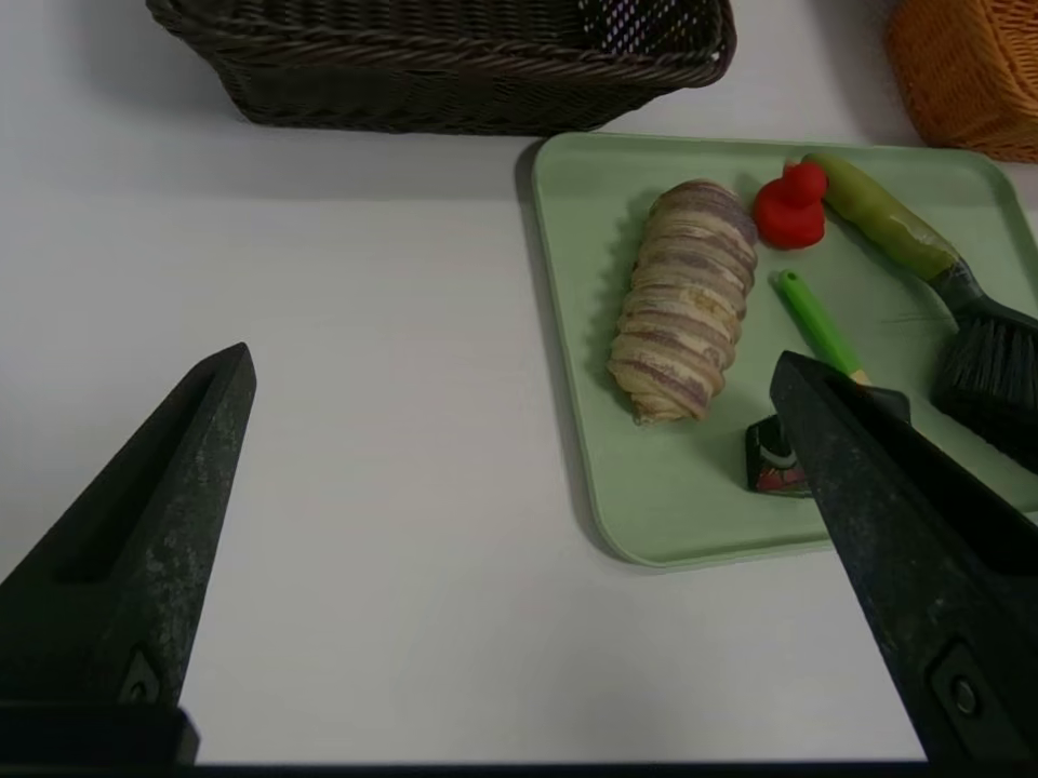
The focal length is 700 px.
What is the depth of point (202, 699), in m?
0.302
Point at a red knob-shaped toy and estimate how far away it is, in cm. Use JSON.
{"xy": [787, 212], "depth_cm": 43.9}
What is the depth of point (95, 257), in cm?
35.7
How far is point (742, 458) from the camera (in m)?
0.399
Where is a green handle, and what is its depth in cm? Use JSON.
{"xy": [816, 325], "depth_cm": 43.0}
